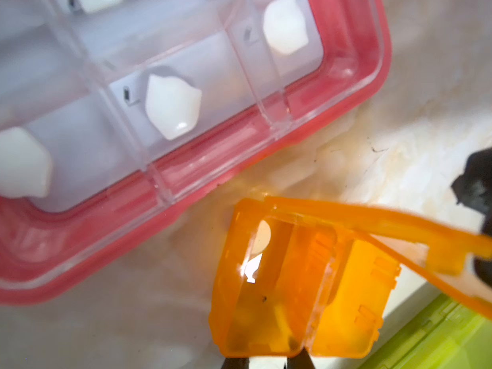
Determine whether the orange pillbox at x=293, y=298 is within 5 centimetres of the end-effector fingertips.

Yes

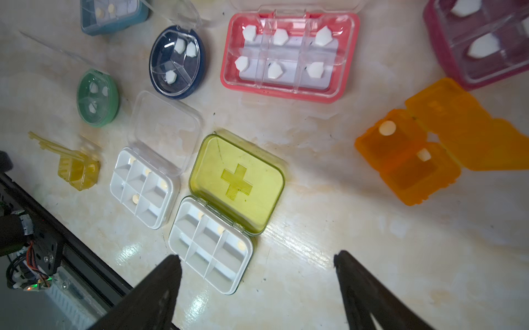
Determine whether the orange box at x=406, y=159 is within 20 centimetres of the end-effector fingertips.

Yes

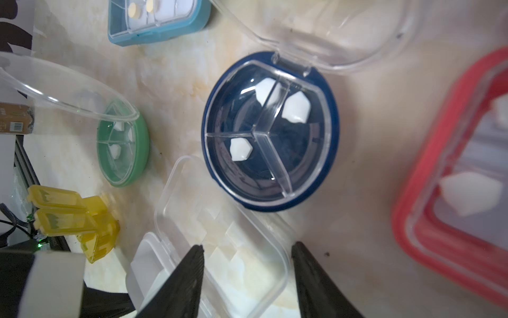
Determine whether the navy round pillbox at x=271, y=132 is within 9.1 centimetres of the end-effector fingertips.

Yes

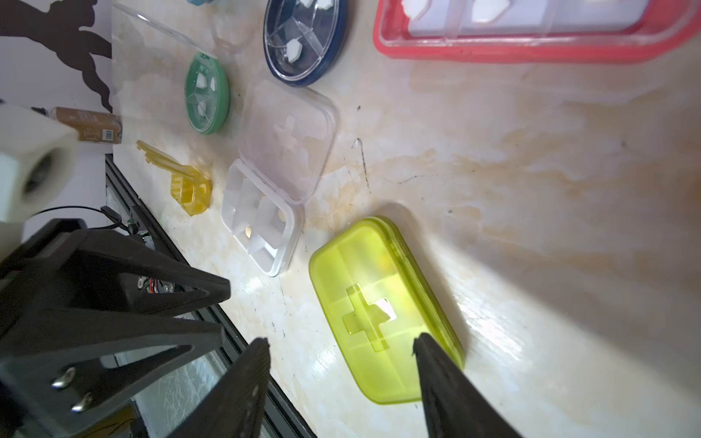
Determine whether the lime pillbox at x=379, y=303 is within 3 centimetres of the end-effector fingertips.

No

